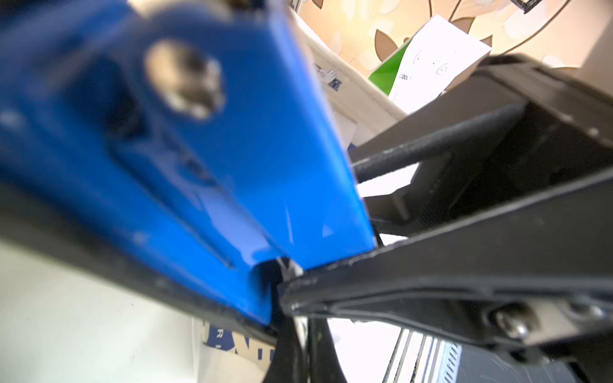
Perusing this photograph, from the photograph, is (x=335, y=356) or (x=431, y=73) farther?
(x=431, y=73)

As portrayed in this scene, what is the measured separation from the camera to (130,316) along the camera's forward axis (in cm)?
24.9

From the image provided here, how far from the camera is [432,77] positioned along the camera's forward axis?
35.8 centimetres

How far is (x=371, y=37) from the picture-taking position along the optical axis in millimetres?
630

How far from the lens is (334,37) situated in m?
0.691

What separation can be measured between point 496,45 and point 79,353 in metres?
0.866

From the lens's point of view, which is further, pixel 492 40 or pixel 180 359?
pixel 492 40

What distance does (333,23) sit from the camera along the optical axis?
26.44 inches

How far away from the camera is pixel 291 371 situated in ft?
0.198

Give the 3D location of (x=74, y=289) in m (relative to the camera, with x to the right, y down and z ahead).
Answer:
(-0.260, 0.103, 0.239)

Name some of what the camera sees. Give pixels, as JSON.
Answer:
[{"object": "blue stapler", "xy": [232, 166]}]

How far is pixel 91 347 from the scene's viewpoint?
0.748 ft

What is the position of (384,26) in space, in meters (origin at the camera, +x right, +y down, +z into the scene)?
(0.219, -0.433, 0.598)

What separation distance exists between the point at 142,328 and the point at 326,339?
0.940 feet

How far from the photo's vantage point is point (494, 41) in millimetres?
489

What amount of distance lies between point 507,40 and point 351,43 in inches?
15.13

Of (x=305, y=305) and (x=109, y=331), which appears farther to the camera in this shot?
(x=109, y=331)

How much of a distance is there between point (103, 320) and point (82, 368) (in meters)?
0.040
